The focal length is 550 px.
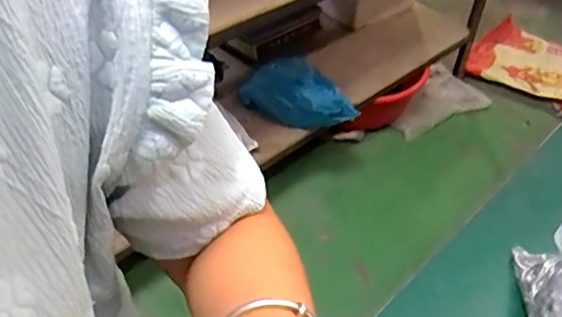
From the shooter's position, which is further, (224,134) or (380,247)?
(380,247)

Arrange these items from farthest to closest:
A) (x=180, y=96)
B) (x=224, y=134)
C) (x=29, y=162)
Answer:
(x=224, y=134)
(x=180, y=96)
(x=29, y=162)

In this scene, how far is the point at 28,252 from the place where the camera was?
0.221 meters

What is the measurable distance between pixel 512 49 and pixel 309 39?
827mm

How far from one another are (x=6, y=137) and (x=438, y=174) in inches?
58.91

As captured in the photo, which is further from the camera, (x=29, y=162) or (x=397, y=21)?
(x=397, y=21)

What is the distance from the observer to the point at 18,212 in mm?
218

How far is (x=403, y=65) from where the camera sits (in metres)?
1.716

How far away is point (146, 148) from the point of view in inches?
10.36

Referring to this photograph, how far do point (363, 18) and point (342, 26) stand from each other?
18.2 centimetres

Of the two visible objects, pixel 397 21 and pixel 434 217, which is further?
pixel 397 21

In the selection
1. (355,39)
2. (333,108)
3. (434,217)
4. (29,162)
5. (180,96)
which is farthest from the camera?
(355,39)

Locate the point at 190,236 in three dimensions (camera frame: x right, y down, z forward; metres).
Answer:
(-0.052, 0.045, 0.321)

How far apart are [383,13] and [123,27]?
1632 mm

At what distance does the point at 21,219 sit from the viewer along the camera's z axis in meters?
0.218

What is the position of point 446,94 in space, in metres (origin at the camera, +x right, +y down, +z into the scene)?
(0.543, -0.209, 1.811)

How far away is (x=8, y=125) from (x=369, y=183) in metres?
1.484

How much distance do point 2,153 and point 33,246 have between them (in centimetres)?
4.0

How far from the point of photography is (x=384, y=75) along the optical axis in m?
1.706

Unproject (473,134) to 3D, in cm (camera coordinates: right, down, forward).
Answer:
(57.0, -7.1, 163.4)

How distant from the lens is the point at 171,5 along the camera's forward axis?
0.829ft

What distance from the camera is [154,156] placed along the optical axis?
0.871 feet

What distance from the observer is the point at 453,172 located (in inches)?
62.70
